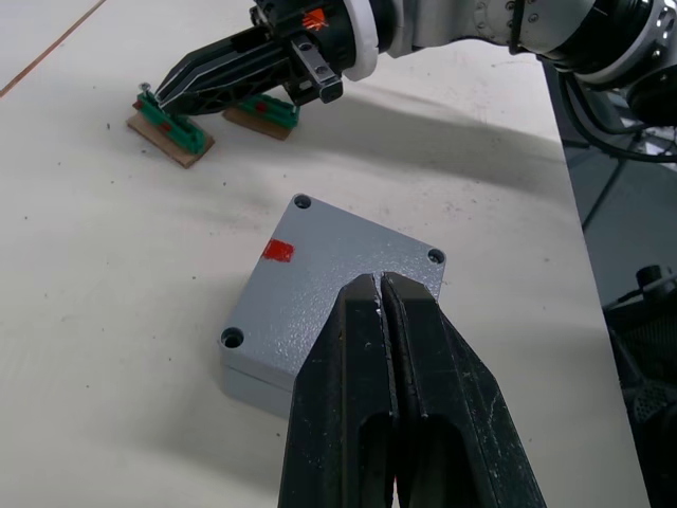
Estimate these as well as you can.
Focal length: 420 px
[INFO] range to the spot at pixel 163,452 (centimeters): 16.3
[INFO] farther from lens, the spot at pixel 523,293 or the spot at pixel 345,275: spot at pixel 523,293
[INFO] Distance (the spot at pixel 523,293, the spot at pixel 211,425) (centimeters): 19.0
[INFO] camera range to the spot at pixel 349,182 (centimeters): 27.1
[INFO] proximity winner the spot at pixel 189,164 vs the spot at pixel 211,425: spot at pixel 211,425
